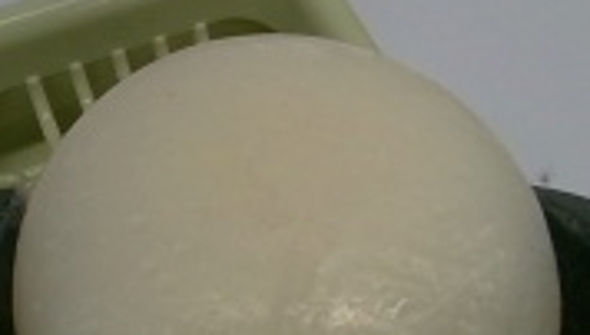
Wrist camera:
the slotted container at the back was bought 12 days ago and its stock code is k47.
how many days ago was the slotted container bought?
it was bought 12 days ago.
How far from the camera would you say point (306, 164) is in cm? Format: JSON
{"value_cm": 7.8}
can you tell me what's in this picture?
a smooth, cream-colored rounded object fills most of the view, with a light green slotted container behind it and dark gripper parts at the sides.
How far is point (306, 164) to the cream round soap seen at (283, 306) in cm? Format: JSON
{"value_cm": 1.6}
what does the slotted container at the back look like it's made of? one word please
plastic
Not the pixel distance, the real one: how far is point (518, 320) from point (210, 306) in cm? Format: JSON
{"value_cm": 3.3}
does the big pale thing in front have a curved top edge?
yes, its top edge is curved.
